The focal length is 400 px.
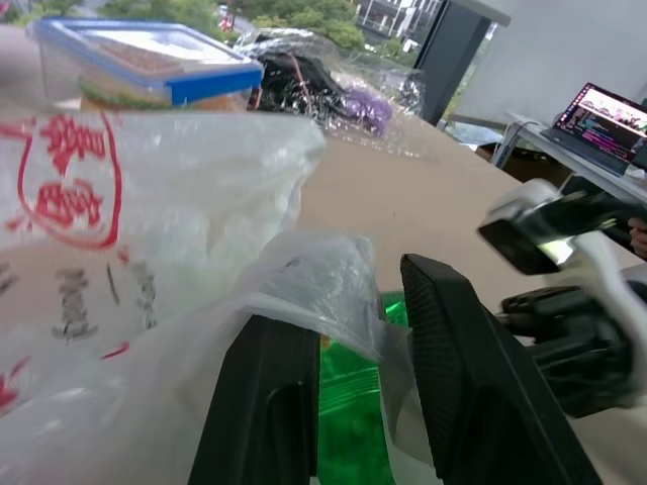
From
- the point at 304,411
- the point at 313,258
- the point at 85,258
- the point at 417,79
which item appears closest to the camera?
the point at 304,411

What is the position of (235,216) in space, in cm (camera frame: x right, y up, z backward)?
(-4.2, 1.3, -19.0)

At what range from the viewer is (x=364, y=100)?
56.1cm

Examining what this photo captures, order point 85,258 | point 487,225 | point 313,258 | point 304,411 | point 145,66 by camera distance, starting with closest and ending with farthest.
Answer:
point 304,411 < point 313,258 < point 85,258 < point 487,225 < point 145,66

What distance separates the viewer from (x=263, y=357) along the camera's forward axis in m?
0.061

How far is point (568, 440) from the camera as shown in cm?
5.5

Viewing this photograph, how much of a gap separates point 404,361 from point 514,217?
15.2 cm

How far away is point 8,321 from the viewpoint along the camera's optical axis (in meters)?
0.146

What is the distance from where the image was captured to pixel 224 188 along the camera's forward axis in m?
0.186

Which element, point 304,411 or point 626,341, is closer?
point 304,411

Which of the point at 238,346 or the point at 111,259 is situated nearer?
the point at 238,346

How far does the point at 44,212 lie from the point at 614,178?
1592 millimetres

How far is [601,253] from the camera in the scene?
0.185 m

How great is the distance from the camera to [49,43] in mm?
296

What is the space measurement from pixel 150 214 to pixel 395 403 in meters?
0.134

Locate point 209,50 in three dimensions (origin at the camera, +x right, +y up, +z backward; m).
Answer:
(-0.111, 0.189, -0.385)

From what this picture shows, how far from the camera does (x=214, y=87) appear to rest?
325 mm

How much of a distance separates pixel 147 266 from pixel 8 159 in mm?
64

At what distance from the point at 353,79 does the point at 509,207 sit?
0.450m

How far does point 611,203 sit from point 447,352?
16.3cm

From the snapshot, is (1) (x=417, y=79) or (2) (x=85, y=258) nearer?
(2) (x=85, y=258)

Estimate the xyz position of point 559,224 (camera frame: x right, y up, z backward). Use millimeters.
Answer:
(116, 9, -192)

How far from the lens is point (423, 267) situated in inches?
3.43
